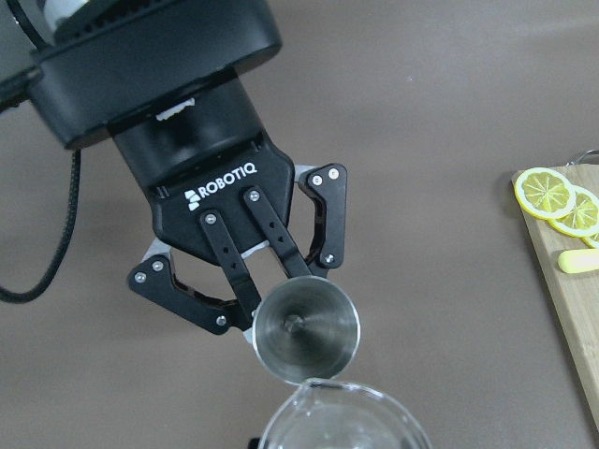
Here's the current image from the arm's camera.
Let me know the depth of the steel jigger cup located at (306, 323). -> Roughly 24.2 cm.
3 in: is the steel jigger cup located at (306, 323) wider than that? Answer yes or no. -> No.
